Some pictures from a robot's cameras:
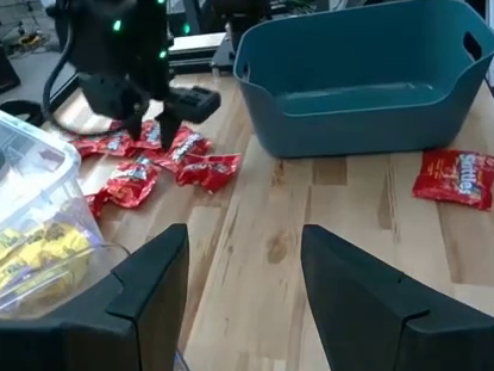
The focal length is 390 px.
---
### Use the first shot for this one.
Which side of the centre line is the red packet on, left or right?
Right

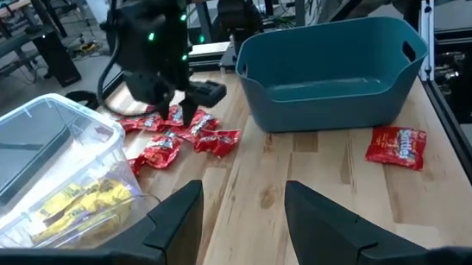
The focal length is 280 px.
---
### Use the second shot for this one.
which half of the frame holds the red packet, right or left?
Right

